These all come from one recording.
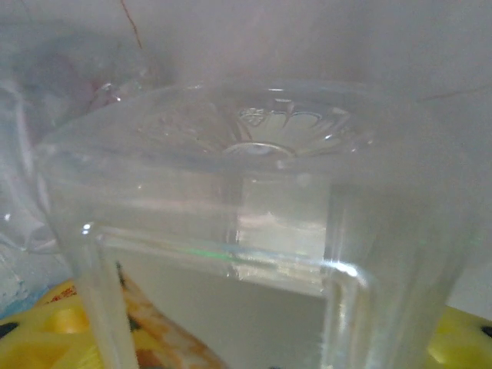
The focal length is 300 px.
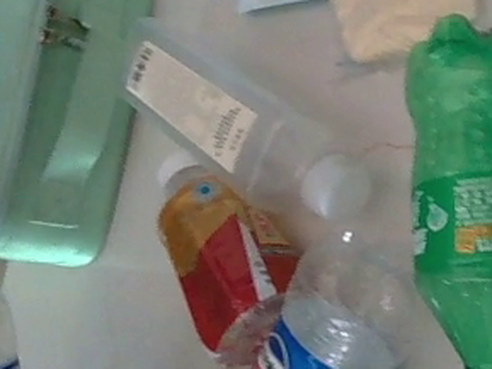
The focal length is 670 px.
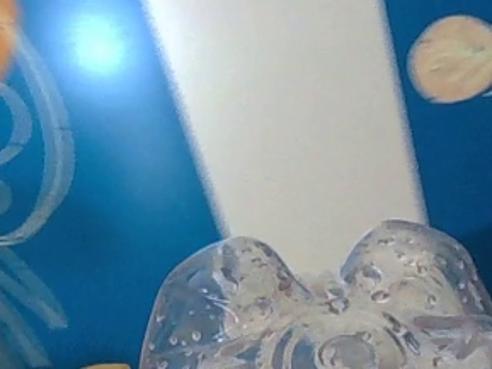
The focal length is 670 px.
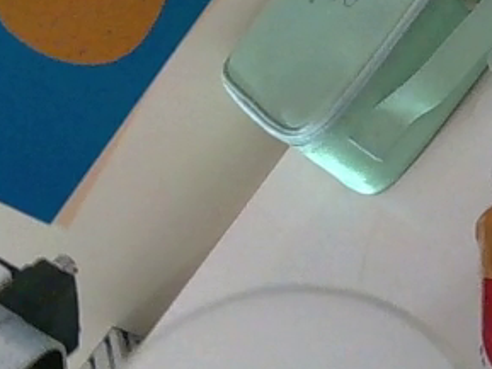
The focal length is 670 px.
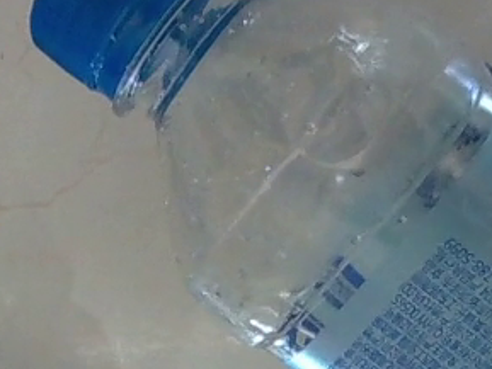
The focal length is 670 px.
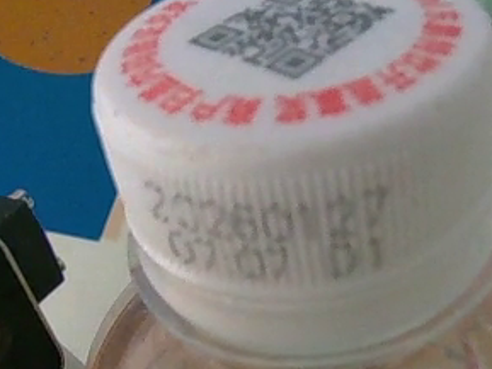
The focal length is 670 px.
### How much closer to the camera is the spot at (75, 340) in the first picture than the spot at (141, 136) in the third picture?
34.3 cm.

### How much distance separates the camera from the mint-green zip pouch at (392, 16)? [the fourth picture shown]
45.5 cm.

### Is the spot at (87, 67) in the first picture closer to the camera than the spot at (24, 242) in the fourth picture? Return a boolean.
True

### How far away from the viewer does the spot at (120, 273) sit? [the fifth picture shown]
16.3 cm.

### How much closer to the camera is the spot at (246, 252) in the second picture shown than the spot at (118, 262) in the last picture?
33.6 cm.

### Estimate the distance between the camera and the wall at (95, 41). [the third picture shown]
37.7 cm.

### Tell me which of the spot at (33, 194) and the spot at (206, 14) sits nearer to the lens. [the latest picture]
The spot at (206, 14).

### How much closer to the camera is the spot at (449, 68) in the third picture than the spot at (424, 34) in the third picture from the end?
9.0 cm.

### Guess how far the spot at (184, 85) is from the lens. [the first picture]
8.7 cm.

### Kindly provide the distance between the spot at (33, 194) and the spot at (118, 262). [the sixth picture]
10.6 cm.

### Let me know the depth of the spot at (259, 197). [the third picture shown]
41.1 cm.

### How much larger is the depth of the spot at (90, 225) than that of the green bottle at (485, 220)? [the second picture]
28.4 cm.

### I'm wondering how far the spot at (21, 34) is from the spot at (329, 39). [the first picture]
10.0 cm.

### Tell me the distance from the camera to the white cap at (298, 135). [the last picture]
5.3 cm.

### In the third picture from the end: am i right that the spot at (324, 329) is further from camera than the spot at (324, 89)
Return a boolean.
False

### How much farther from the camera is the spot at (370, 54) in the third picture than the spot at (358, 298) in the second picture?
9.3 cm.

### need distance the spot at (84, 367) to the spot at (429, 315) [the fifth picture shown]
10.4 cm.

